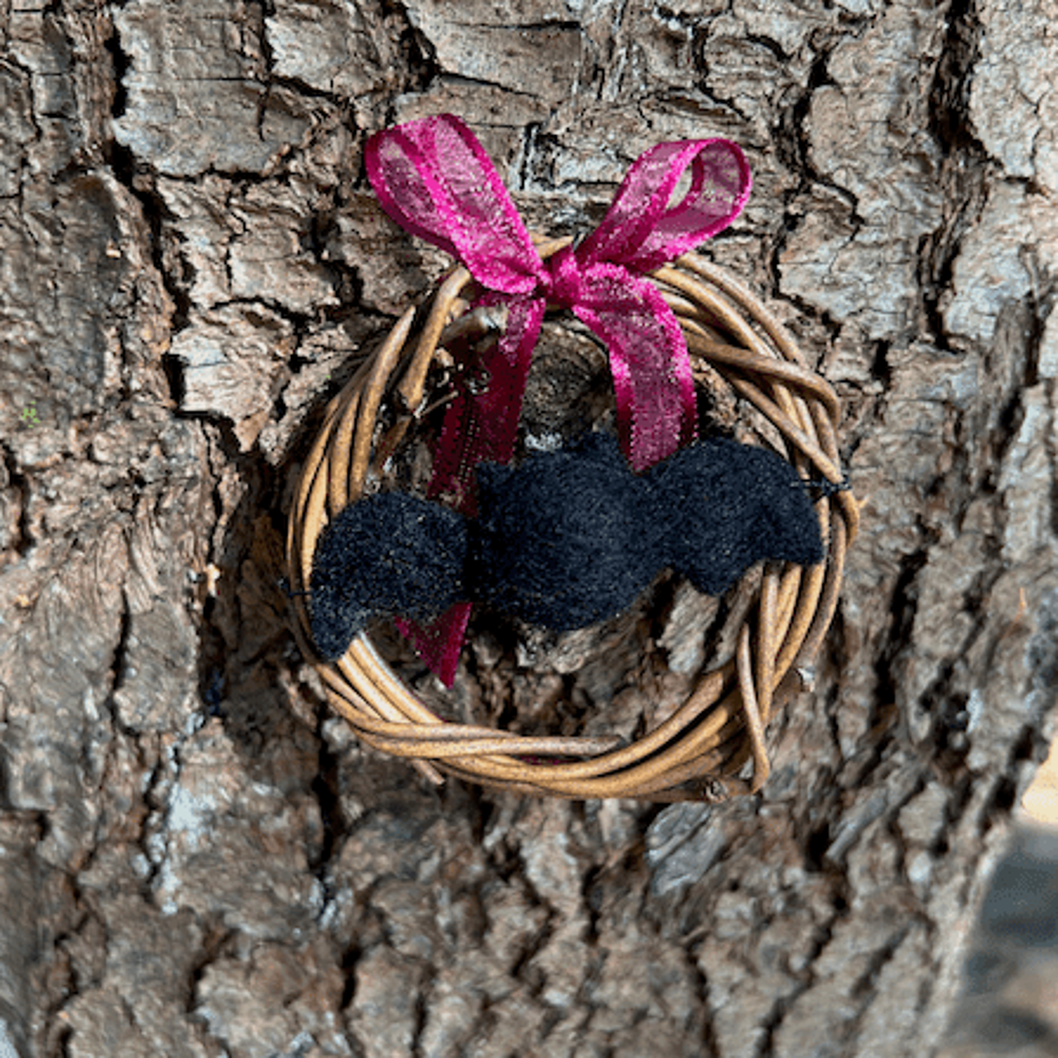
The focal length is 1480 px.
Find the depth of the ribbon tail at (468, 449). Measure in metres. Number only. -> 0.251
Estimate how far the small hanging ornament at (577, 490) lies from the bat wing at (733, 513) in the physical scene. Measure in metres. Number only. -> 0.026
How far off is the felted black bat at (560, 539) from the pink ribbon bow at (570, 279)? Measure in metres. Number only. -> 0.043
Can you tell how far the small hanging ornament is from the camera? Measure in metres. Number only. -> 0.224
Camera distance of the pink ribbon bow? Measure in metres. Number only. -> 0.235
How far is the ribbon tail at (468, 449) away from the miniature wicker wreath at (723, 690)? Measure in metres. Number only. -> 0.059
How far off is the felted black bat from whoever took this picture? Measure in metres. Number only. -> 0.221
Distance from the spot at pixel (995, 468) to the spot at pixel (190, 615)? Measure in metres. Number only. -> 0.150
